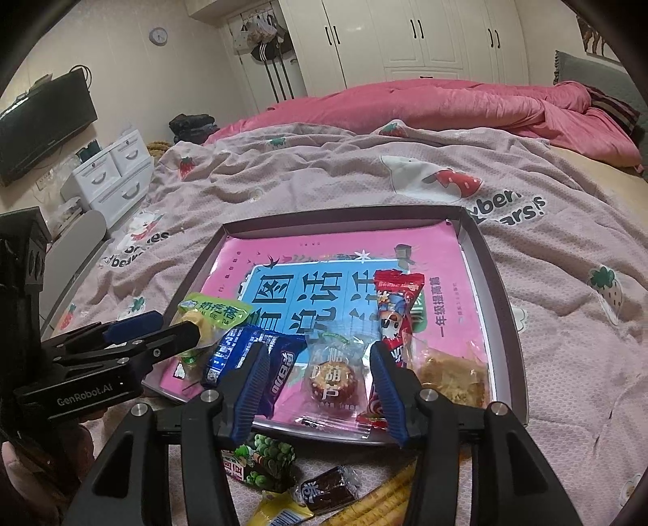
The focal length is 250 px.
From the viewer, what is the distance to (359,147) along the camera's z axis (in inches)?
17.54

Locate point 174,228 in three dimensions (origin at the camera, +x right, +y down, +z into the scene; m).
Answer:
(-0.251, -0.095, 0.366)

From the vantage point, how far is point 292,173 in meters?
0.392

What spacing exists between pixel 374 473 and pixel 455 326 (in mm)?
125

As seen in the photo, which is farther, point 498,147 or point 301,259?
point 498,147

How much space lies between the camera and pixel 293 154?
0.444m

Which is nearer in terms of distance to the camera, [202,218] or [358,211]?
[358,211]

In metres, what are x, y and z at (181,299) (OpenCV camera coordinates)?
(-0.150, 0.018, 0.238)

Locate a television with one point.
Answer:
[44,125]

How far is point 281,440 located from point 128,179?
156.4 cm

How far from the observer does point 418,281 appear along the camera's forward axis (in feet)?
0.571

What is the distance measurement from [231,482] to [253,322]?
14.3cm

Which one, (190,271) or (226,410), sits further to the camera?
(190,271)

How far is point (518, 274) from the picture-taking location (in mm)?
188

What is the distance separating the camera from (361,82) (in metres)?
1.788

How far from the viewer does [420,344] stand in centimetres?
13.7

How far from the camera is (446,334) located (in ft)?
0.565

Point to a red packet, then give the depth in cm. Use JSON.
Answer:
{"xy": [395, 307], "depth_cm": 16.1}

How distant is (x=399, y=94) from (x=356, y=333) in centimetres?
71.4
